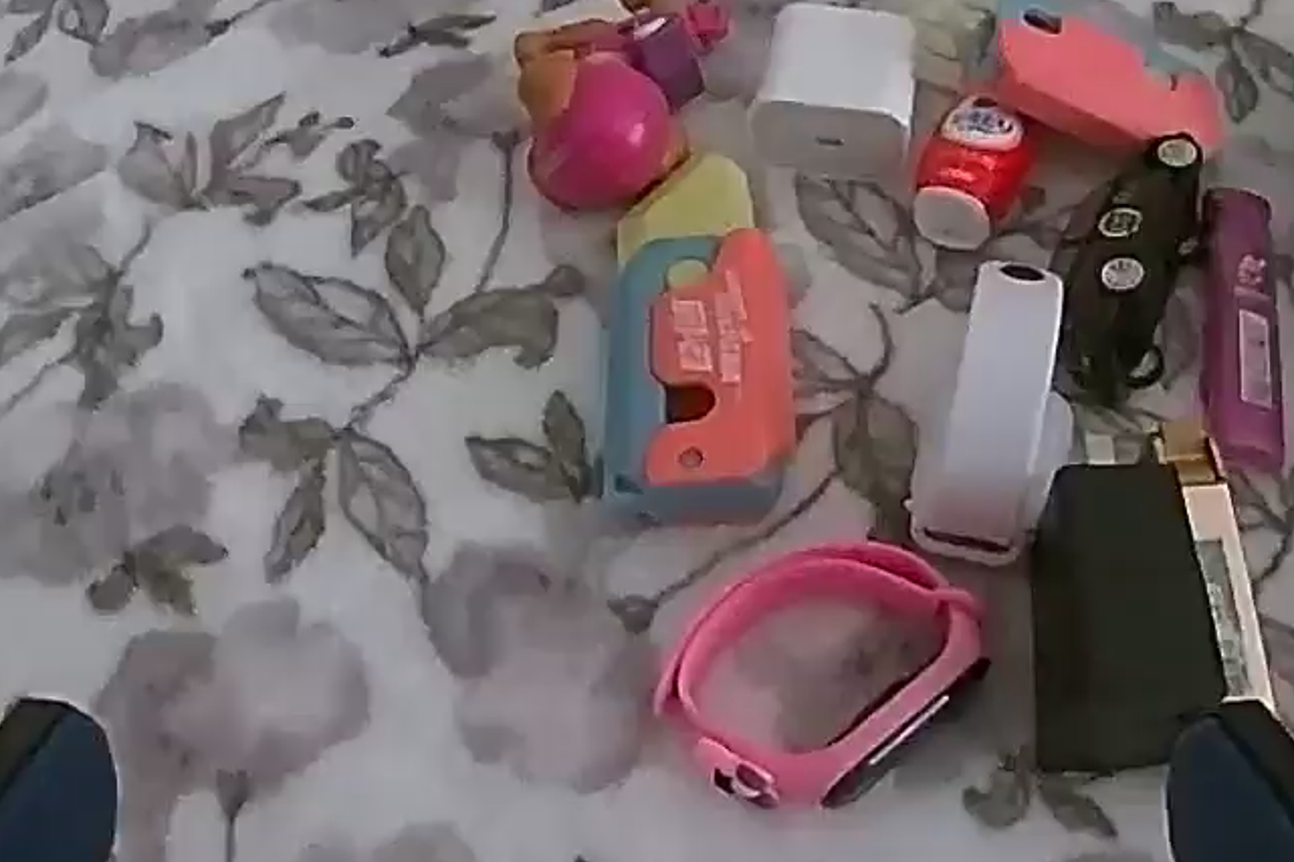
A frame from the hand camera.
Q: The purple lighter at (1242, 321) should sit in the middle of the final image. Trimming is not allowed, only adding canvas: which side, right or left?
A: right
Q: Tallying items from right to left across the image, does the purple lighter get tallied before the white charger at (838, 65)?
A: yes
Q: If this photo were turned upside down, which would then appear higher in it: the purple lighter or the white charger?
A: the purple lighter
